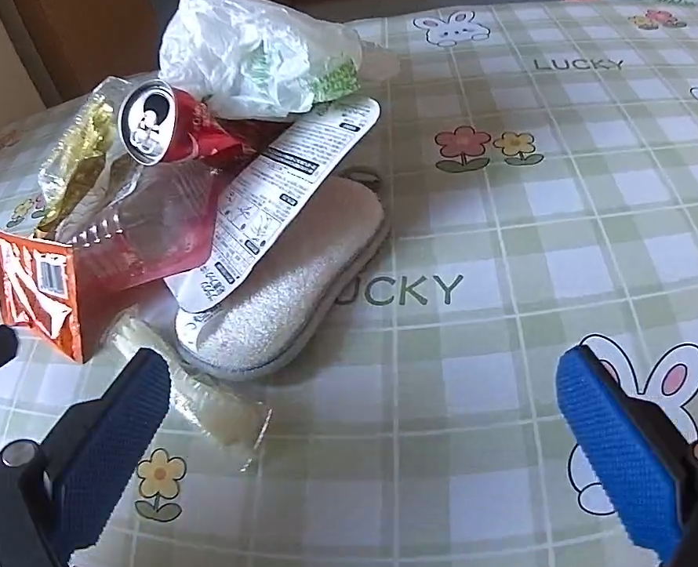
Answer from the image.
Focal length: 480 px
> The surface at (384,0) is how far from the camera?
about 1745mm
> Let me know the depth of the pale wrapper near (216,407).
about 231mm
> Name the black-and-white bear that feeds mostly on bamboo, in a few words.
The giant panda
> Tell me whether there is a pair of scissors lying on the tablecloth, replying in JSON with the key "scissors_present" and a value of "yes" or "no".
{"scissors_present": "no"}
> What's the distance to the surface at (197,396) from the camera position?
about 241mm
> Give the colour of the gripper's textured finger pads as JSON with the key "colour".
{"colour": "blue"}
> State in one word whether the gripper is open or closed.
Open
